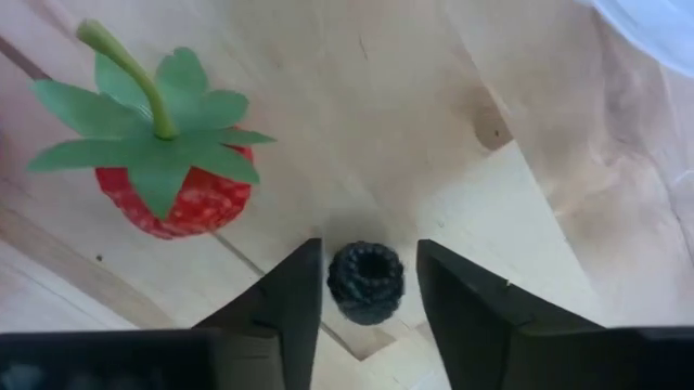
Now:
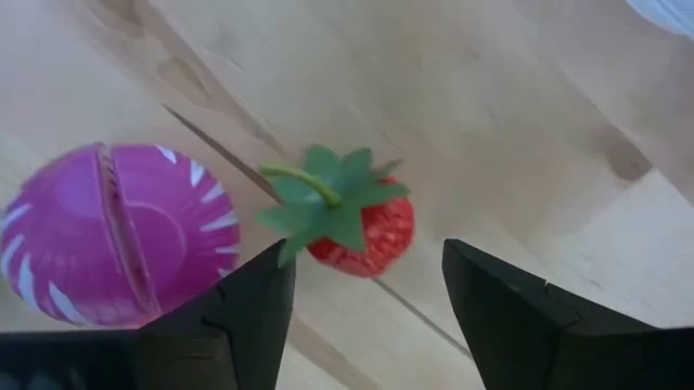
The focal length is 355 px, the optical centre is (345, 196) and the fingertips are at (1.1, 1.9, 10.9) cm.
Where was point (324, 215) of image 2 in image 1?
[146, 140]
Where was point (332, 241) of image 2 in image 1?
[130, 180]
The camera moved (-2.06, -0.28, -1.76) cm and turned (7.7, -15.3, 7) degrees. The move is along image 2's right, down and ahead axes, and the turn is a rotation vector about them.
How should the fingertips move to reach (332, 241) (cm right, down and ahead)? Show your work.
Same point in image 1: (130, 180)
Lens distortion: small
Corrected for the turn = (130, 180) rotated by (-7.7, 15.3, -7) degrees = (245, 245)
Shift in x = 245 − 332 = -87 px
Pixels from centre = 245 − 345 = -100 px
Depth = (focal length × move right − pixels from centre × move ahead) ÷ shift = (355 × (-2.06) − (-100) × (-1.76)) ÷ (-87) = (-731.3 − 176) ÷ (-87) = -907.3 ÷ (-87) = 10.4 cm
Right of the camera = (x − centre x) × depth ÷ focal length = (332 − 345) × 10.4 ÷ 355 = -0.4 cm
Down from the camera = (y − centre y) × depth ÷ focal length = (241 − 196) × 10.4 ÷ 355 = 1.3 cm
From the fingertips = (right, down, depth) − fingertips = (-0.4, 1.3, 10.4) − (1.1, 1.9, 10.9) = (-1.5, -0.6, -0.5) cm
Would the fingertips close on that exact spot? yes
